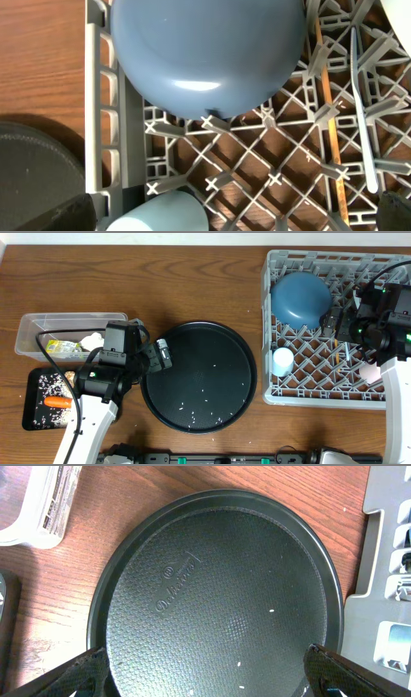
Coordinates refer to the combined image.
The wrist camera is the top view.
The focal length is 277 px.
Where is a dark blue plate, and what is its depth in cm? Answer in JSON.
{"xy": [205, 32], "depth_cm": 24.0}
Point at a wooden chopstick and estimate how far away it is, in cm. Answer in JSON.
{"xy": [333, 133], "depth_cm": 28.3}
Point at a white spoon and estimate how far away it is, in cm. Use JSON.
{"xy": [360, 109], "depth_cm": 27.2}
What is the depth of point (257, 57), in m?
0.24
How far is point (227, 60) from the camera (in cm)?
23.8
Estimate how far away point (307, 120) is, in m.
0.30
